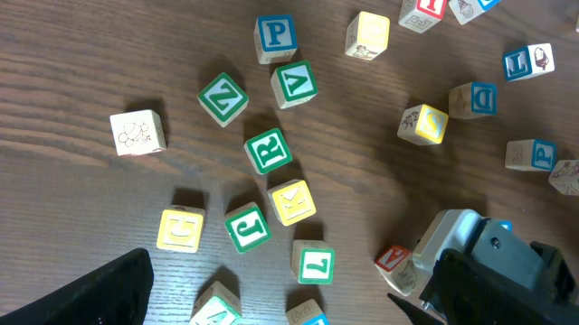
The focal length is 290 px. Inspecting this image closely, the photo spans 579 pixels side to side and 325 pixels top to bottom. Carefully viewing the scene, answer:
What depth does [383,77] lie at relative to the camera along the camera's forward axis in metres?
0.297

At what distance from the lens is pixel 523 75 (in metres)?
0.310

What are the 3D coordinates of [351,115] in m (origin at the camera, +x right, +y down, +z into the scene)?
(0.059, -0.047, 0.289)

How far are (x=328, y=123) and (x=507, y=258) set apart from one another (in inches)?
6.92

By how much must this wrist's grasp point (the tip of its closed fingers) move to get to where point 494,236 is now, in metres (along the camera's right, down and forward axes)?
(0.109, 0.006, 0.059)

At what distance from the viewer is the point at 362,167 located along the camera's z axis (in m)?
0.290

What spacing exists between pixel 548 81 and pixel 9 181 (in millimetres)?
548

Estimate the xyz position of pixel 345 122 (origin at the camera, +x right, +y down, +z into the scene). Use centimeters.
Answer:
(5.2, -4.0, 28.7)

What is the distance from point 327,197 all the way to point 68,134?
8.91 inches

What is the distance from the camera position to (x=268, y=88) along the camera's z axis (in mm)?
271

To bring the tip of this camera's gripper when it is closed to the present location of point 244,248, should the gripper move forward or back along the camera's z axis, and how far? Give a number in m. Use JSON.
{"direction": "forward", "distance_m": 0.140}

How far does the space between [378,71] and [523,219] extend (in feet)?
0.787

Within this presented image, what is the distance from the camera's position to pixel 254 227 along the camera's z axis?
0.776 feet

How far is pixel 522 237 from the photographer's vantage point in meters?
0.332

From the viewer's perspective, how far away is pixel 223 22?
26.4 centimetres

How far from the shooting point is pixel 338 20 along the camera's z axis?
11.33 inches

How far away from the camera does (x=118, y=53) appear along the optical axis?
0.801 feet

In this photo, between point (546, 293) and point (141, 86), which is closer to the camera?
point (546, 293)

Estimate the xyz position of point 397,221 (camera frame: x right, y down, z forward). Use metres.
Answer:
(0.108, 0.060, 0.298)

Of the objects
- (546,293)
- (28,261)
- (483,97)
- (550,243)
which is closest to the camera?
(546,293)

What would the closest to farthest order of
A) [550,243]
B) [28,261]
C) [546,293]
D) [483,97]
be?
[546,293] → [28,261] → [483,97] → [550,243]

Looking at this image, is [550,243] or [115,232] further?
[550,243]

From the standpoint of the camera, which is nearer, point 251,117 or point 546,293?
point 546,293

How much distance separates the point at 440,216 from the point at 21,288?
31.1 cm

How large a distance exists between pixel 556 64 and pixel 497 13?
0.100 m

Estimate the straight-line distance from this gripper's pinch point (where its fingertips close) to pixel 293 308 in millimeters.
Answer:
205

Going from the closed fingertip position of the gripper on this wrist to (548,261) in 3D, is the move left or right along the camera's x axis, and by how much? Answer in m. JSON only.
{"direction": "right", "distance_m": 0.154}
